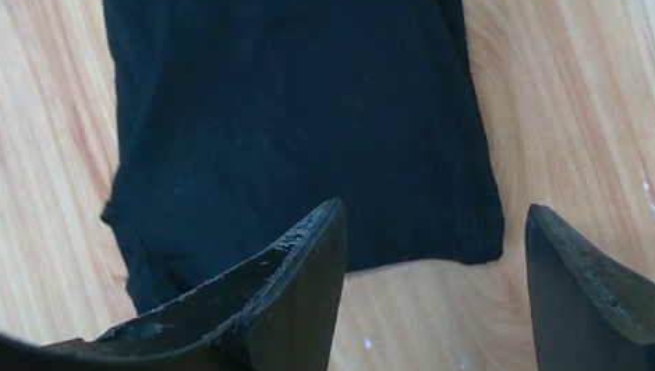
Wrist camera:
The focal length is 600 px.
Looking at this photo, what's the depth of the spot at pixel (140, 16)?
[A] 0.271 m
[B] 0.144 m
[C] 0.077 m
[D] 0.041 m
[A]
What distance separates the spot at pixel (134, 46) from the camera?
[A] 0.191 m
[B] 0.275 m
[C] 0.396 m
[B]
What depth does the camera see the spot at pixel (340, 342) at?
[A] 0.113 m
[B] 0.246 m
[B]
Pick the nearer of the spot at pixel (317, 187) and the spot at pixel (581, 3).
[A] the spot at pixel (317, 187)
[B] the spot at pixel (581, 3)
[B]
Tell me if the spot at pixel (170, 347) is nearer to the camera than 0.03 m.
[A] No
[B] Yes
[A]
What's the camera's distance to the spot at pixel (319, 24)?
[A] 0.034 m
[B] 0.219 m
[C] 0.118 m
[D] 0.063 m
[B]
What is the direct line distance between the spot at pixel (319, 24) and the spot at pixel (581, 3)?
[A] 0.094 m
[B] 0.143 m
[A]
